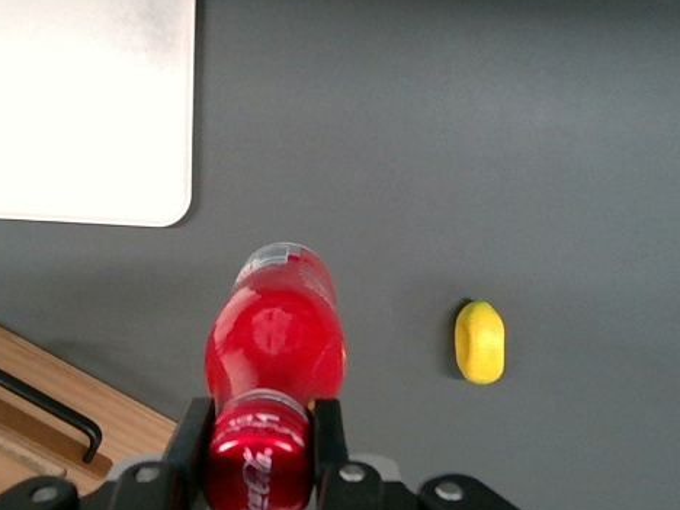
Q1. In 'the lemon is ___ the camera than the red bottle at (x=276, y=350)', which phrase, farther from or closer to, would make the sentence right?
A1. Farther from.

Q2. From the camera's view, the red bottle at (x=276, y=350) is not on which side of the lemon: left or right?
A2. Right.

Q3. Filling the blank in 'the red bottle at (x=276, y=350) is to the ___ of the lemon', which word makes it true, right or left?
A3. Left.

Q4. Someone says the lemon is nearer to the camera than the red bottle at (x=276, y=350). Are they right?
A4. No.

